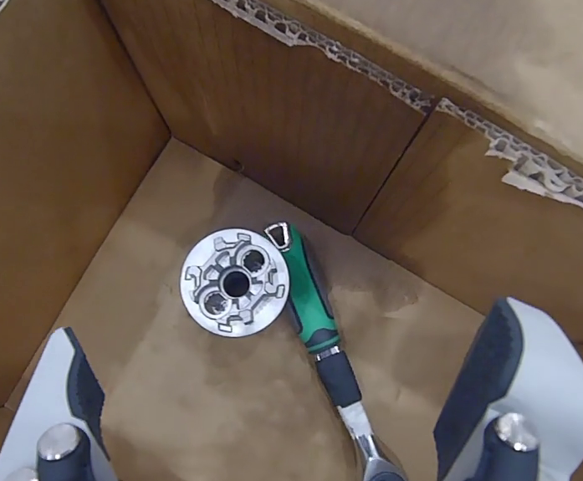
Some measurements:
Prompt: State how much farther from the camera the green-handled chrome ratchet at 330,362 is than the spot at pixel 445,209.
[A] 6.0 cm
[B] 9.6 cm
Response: [A] 6.0 cm

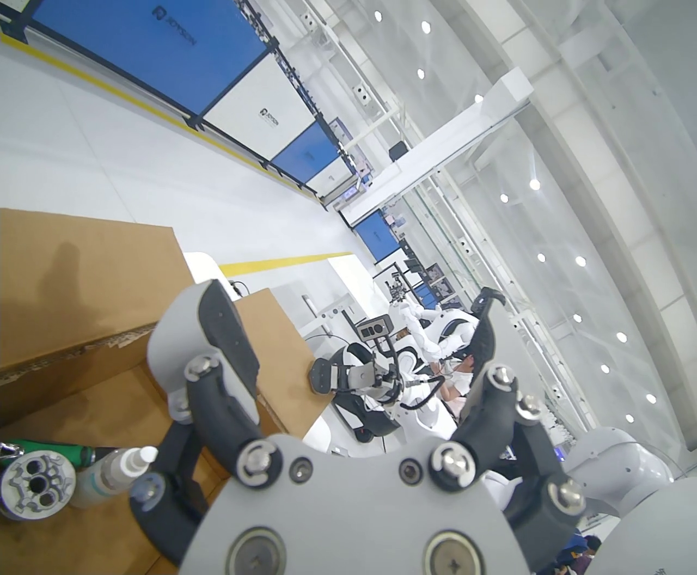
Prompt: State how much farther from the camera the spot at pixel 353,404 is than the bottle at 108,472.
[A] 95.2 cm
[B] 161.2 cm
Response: [B] 161.2 cm

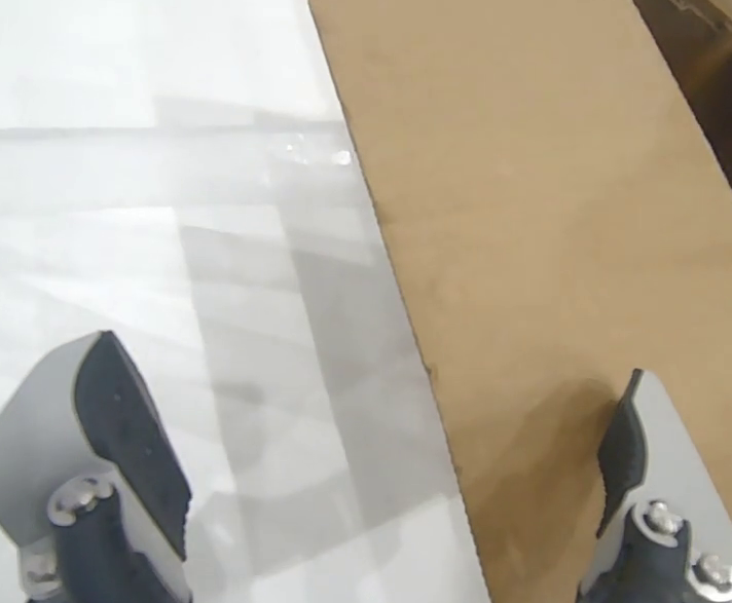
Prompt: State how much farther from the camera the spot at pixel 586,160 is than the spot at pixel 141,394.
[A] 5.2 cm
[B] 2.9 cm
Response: [A] 5.2 cm

